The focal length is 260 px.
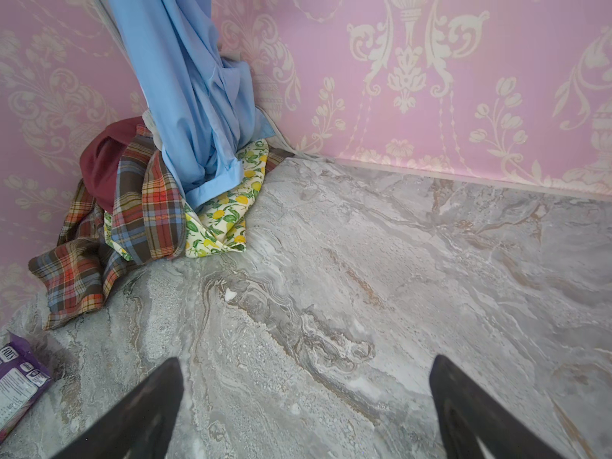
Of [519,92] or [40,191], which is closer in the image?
[519,92]

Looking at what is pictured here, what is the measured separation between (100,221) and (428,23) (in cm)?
62.1

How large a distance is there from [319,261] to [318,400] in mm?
174

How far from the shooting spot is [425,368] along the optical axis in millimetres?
295

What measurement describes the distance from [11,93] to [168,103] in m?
0.344

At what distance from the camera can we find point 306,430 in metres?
0.282

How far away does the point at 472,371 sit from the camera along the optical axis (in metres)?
0.284

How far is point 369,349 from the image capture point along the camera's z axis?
0.317m

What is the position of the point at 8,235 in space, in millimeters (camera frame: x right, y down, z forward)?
(-571, 10, 489)

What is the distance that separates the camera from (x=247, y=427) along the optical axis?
0.965 feet

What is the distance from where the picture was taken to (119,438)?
0.202 ft

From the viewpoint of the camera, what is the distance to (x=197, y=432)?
0.987ft

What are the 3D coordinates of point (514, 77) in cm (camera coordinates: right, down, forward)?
(27.4, -18.7, 33.8)

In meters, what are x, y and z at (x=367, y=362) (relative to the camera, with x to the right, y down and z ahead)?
(0.073, 0.147, 0.309)

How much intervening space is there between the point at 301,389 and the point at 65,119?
0.659m

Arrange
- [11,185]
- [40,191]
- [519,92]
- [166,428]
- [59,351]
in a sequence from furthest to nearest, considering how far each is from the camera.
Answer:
[40,191]
[11,185]
[59,351]
[519,92]
[166,428]

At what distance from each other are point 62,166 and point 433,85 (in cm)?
72.4

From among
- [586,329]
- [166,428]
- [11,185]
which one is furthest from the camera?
[11,185]

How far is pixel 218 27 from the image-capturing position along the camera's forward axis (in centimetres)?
47.3

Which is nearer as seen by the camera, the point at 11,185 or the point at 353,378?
the point at 353,378

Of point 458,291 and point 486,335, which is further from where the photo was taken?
point 458,291

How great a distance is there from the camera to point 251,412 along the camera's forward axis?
303mm

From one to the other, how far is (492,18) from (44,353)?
767 millimetres
